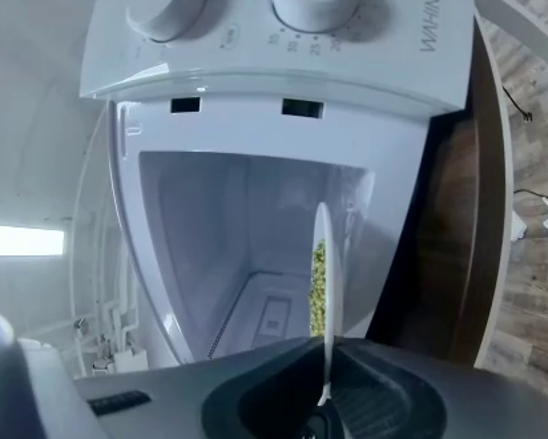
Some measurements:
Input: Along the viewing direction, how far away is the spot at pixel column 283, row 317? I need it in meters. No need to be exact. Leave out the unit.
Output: 0.38
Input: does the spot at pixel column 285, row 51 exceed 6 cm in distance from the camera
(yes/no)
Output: Yes.
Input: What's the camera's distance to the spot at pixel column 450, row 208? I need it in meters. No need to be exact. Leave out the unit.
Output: 0.09
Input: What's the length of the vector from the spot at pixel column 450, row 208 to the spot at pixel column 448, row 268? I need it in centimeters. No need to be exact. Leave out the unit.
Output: 4
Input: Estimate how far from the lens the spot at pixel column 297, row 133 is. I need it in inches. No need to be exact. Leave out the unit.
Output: 5
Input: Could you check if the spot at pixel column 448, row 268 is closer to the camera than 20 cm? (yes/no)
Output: Yes.
